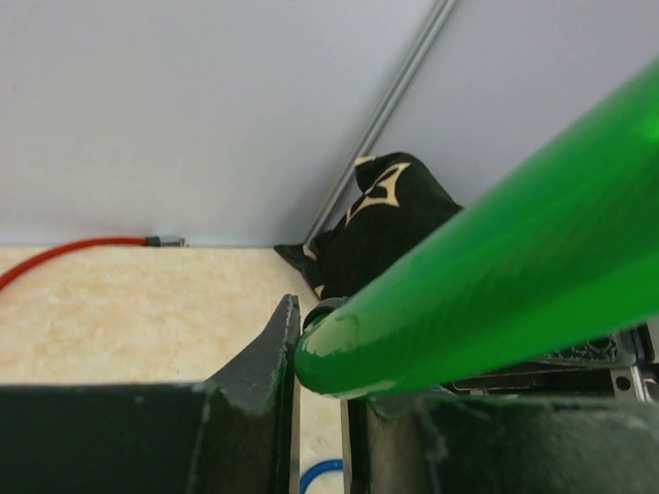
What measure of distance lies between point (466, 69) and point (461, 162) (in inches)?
7.04

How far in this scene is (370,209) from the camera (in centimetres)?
79.9

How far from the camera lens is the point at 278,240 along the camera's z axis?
3.242ft

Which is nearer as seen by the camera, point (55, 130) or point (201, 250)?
point (55, 130)

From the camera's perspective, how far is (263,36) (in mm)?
649

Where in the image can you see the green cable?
(547, 237)

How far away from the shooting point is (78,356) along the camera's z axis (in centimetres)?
45.4

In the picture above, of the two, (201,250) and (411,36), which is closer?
(201,250)

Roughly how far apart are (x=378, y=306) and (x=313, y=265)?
2.713 ft

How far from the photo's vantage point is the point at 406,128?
3.083 ft

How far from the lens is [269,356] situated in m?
0.09

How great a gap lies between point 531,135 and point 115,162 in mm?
691

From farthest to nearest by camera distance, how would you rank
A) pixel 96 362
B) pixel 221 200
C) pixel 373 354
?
pixel 221 200 > pixel 96 362 > pixel 373 354

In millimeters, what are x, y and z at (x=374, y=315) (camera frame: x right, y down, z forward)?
(7, 11, 72)

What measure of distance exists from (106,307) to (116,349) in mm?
73

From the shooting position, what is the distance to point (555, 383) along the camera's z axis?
0.22m

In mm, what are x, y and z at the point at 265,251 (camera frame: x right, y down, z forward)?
(-132, 10, 910)

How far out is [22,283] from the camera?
0.50 m
